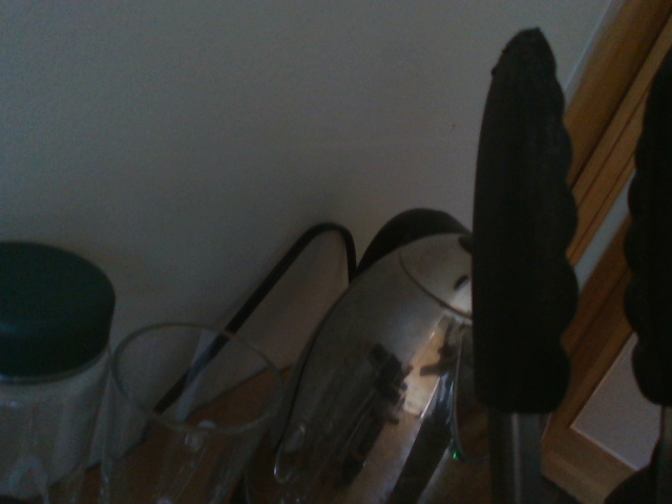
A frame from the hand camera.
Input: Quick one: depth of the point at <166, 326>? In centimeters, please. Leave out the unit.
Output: 29.9
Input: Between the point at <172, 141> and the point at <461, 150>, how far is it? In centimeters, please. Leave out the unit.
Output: 33.1
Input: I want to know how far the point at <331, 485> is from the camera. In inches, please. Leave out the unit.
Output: 13.1
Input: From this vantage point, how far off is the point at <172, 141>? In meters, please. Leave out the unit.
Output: 0.307
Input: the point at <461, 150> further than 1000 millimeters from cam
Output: no
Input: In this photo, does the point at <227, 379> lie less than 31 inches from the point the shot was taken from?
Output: yes
